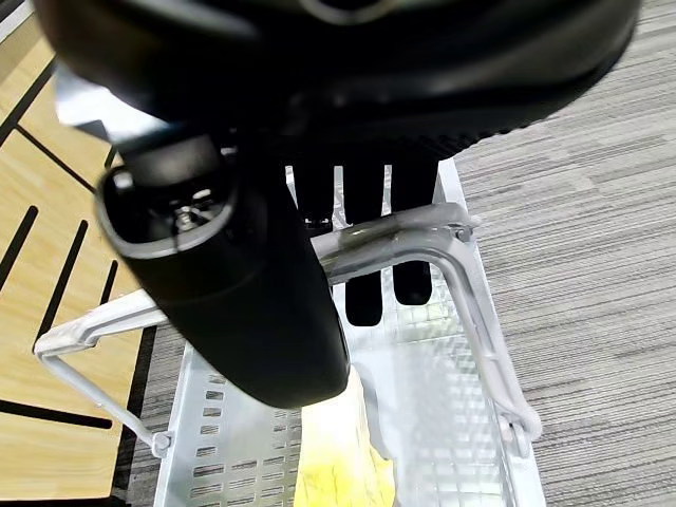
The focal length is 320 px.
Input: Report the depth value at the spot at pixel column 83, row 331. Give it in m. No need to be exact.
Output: 0.17
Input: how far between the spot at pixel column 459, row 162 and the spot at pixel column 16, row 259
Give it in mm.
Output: 960
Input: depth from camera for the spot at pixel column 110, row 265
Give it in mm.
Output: 662
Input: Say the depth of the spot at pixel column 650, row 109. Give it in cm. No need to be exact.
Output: 82
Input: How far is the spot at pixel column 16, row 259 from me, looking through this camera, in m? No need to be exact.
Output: 0.49
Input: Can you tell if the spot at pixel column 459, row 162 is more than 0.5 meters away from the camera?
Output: Yes.
